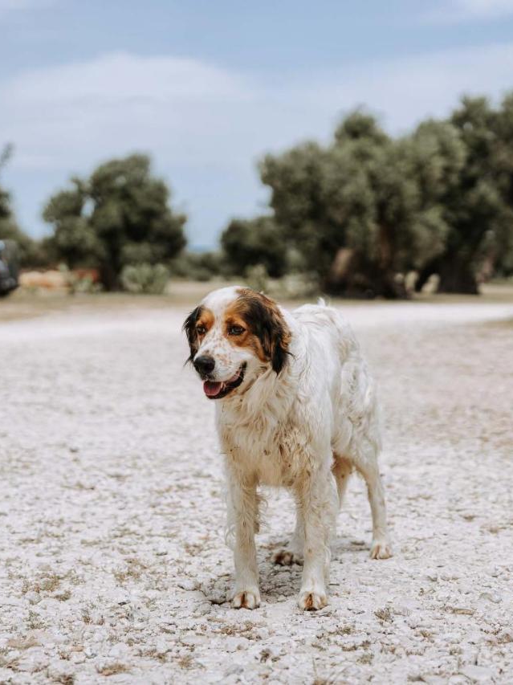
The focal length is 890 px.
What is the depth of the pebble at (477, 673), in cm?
349.6
